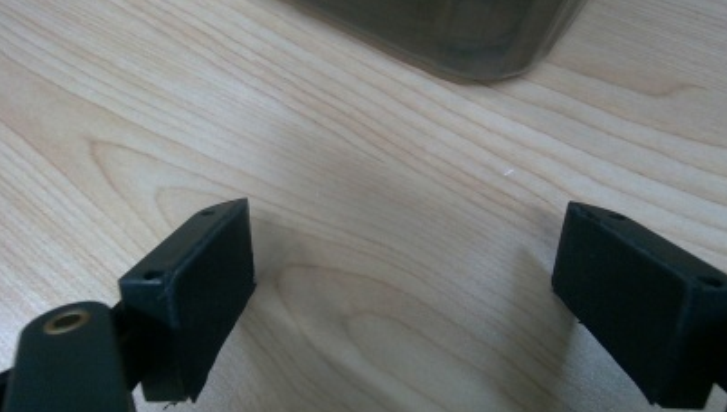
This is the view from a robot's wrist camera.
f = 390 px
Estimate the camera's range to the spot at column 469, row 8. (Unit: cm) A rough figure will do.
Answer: roughly 12cm
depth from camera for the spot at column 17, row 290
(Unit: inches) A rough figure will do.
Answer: roughly 4in
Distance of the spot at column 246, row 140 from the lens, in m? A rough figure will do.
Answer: roughly 0.12m
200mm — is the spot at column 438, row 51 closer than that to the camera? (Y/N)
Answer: Y
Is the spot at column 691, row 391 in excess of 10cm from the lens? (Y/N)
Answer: N
